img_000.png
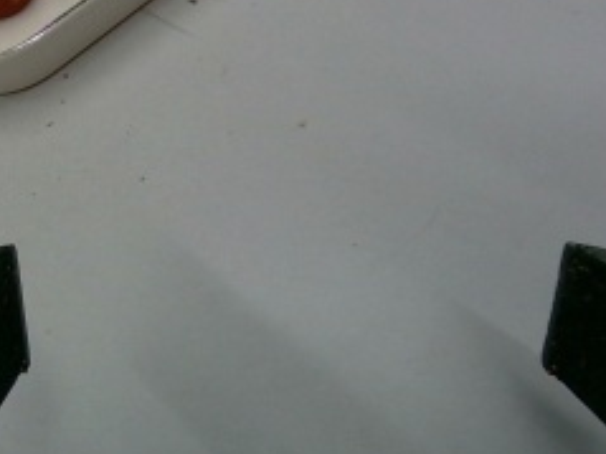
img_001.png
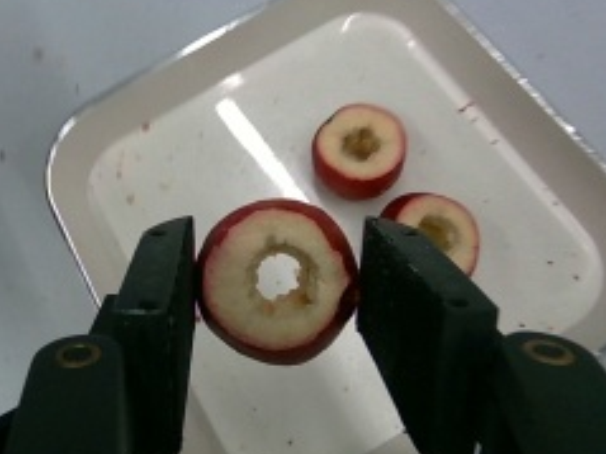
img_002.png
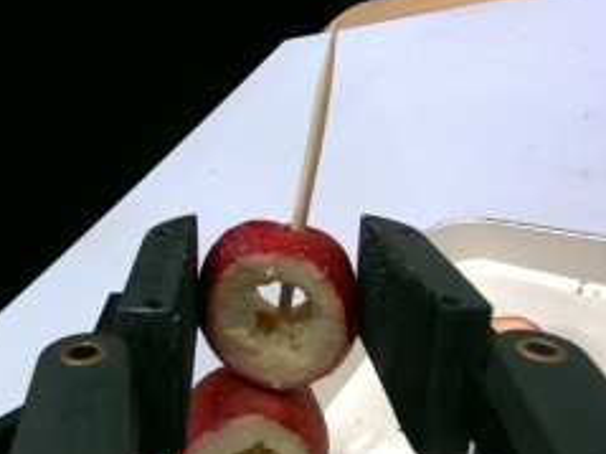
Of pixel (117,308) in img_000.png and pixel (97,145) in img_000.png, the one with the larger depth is pixel (97,145) in img_000.png.
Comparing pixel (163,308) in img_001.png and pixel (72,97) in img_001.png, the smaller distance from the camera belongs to pixel (163,308) in img_001.png.
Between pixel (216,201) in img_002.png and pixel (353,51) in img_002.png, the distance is 19 cm.
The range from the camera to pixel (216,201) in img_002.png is 41 cm.
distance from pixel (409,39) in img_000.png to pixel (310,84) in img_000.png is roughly 3 cm
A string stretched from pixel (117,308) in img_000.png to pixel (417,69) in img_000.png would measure 10 cm.
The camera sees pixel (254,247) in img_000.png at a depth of 13 cm.
